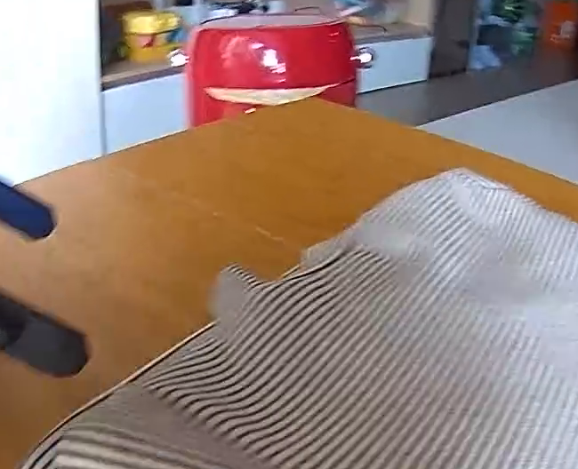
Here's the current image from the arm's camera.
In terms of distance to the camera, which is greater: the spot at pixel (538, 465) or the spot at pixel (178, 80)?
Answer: The spot at pixel (178, 80) is deeper.
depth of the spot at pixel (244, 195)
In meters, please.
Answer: It's 0.46m away.
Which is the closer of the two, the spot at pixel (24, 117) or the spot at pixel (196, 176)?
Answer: The spot at pixel (196, 176), I think.
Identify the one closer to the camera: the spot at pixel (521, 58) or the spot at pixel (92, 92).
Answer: It's the spot at pixel (92, 92).
